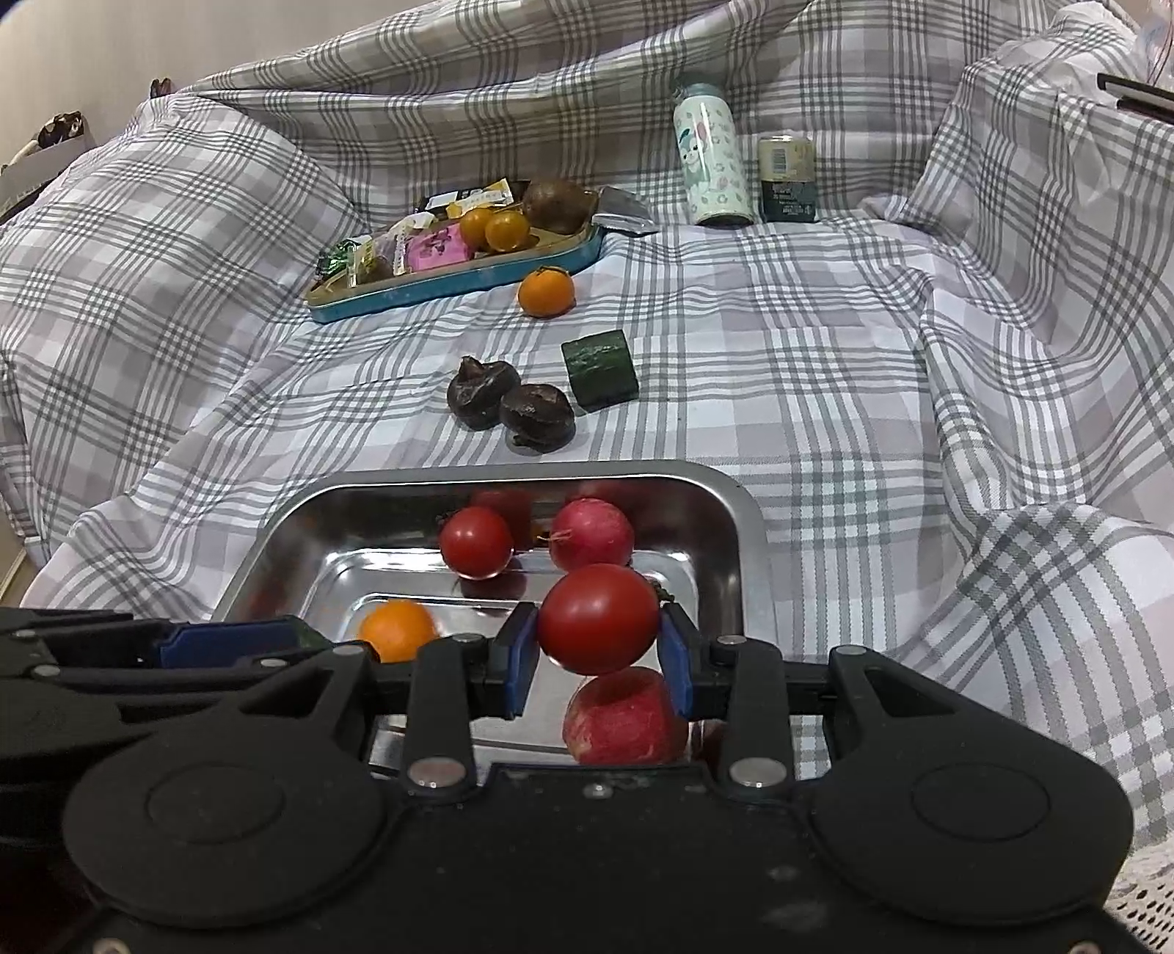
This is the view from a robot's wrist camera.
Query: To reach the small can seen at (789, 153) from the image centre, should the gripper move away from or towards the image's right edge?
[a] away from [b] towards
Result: b
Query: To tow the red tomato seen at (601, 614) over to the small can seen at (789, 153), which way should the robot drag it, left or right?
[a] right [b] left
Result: a
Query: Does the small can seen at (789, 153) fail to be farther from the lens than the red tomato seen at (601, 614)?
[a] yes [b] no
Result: b
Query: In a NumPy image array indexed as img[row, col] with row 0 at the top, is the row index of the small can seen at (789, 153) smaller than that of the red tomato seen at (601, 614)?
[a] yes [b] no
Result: a
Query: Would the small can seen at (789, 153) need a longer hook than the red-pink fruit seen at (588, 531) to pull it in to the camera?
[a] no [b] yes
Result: b
